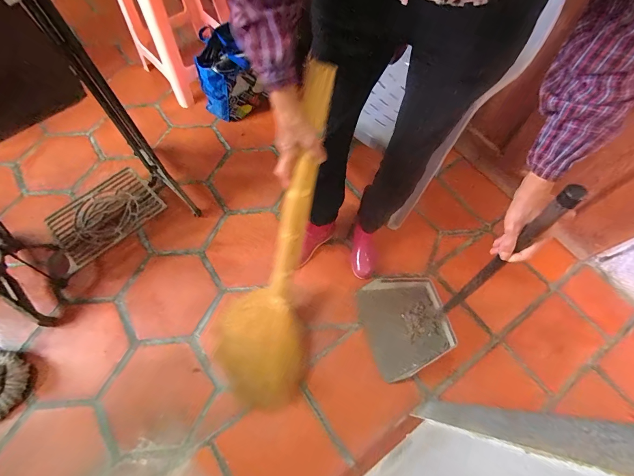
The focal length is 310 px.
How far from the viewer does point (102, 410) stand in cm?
79.7

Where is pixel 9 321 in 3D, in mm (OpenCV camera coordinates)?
(-881, 239, 890)

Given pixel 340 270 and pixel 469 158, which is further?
pixel 469 158

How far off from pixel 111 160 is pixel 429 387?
49.72 inches

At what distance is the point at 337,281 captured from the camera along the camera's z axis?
3.231ft

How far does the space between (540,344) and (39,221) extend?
5.260 feet

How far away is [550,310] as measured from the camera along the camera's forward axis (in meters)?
0.933

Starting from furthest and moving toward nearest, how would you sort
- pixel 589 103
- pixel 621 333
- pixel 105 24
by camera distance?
pixel 105 24
pixel 621 333
pixel 589 103

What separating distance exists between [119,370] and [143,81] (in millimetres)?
1296

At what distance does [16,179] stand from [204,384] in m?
0.976

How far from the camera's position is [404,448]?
64.0 centimetres

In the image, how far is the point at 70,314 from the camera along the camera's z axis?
2.959 feet

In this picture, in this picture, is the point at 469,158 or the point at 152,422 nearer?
the point at 152,422

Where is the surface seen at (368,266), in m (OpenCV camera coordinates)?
(0.158, 0.087, 0.950)

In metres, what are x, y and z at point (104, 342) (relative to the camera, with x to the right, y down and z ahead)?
(-0.593, 0.291, 0.868)

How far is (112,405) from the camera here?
80.5cm

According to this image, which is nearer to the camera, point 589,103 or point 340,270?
point 589,103

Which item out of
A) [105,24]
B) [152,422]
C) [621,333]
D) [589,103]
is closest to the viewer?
[589,103]

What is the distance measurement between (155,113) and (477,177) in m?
1.252

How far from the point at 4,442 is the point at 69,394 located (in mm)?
148

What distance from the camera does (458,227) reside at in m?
1.050

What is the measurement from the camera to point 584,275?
37.26 inches

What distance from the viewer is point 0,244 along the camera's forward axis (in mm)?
803
